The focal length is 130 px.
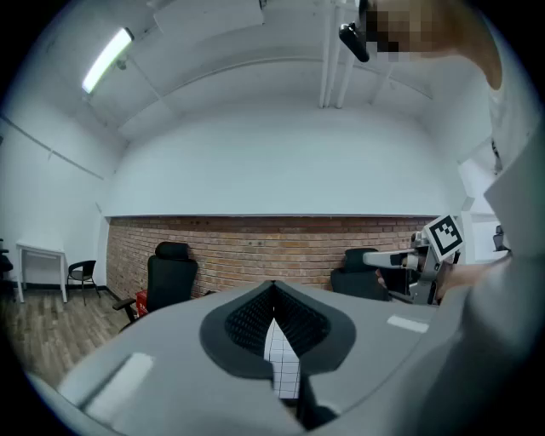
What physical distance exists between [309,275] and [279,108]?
1804mm

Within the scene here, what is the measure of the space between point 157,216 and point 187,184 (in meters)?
0.641

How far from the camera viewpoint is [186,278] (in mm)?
962

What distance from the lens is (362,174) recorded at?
0.973 meters

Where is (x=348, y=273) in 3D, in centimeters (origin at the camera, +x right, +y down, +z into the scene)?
(55.9, 41.1, 81.1)

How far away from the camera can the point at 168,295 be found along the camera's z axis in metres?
0.841

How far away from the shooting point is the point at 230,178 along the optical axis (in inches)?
42.86

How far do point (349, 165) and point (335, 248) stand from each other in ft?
2.426

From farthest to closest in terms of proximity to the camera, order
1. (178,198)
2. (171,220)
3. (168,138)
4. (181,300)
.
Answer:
(168,138) > (171,220) > (178,198) > (181,300)

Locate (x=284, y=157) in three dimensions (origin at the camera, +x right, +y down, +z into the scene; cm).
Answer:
(11.6, -54.0, 108.2)

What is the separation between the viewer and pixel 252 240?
107.4 cm

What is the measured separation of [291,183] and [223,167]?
658 millimetres

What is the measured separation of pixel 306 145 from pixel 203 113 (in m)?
1.568

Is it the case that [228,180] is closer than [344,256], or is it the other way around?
[344,256]

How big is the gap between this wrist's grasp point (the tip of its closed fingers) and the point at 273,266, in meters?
0.959

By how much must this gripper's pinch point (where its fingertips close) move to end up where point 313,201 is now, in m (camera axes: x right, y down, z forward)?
(0.315, -0.178, 0.849)

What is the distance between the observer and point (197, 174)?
3.772ft

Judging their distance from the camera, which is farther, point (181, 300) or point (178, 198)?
point (178, 198)

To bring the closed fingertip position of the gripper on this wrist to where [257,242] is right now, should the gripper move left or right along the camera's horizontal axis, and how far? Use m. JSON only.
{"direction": "left", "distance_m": 0.128}

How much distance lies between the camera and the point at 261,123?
1.221m

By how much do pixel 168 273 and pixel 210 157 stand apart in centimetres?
120.8

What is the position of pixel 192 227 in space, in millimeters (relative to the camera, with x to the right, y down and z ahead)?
(-801, 104, 1171)

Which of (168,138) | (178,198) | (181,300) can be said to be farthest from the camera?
(168,138)

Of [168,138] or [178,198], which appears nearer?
[178,198]

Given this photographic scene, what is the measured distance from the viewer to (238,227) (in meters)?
1.115

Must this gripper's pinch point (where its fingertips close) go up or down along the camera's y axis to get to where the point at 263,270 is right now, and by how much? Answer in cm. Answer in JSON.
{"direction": "down", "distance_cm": 38.0}

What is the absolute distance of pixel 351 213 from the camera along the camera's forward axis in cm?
90.6
